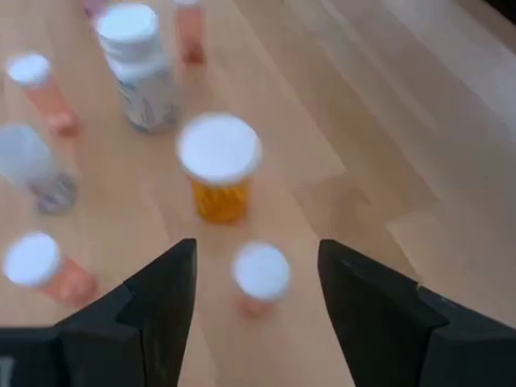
[request] Would the hand remain short of the white cap at 219,144 following a 60 millimetres forward move along its axis?
[reply] Yes
[request] Estimate the distance between the camera and the pink bottle at 188,55. Give it in mm. Roughly is fine.
[reply] Looks like 313 millimetres.
[request] Tell me how much farther the gripper must advance to line up with the small bottle at 28,66. Give it in mm. Roughly is fine.
[reply] Close to 152 millimetres.
[request] Along the approach vector, what's the offset from the TCP to the white bottle at 138,60, in mm? Roughly is fine.
[reply] Estimated 146 millimetres.
